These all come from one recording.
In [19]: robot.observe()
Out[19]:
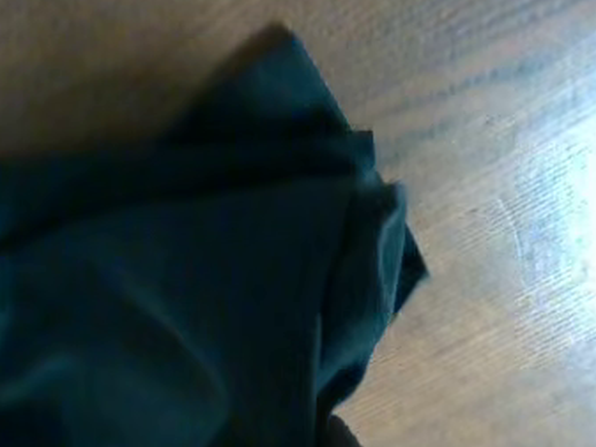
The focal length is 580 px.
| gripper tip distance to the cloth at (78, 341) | 13.9 centimeters |
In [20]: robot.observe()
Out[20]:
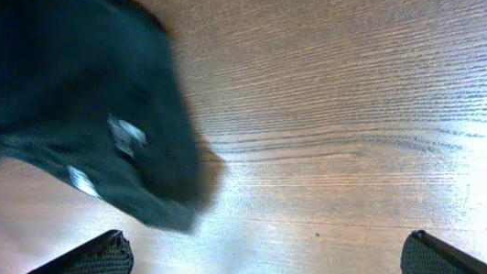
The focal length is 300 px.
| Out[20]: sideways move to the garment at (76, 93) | 17.9 centimeters left |
